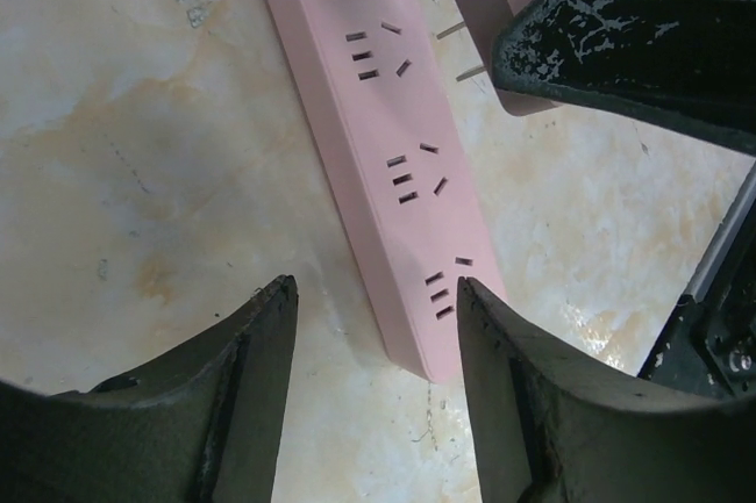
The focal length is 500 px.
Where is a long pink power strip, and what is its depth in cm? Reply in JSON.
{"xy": [351, 27], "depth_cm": 16.0}
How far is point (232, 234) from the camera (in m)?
0.166
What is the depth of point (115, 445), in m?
0.048
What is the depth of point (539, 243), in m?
0.239
